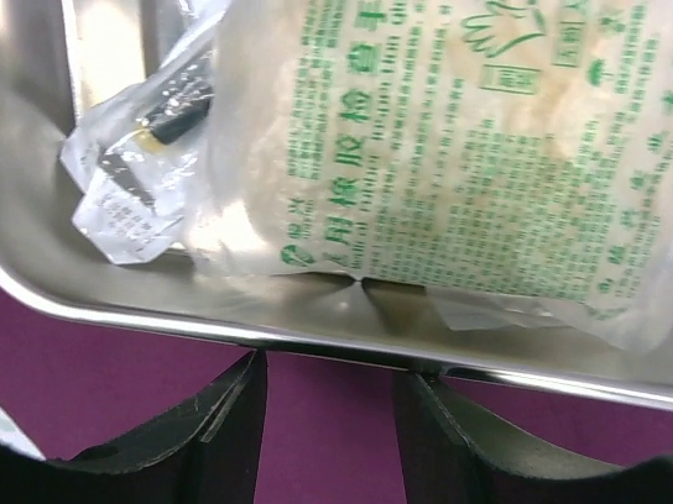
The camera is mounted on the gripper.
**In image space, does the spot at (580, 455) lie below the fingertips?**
yes

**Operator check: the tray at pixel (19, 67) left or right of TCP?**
left

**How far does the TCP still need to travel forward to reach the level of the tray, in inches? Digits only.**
2.4

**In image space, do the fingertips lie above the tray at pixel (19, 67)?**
no

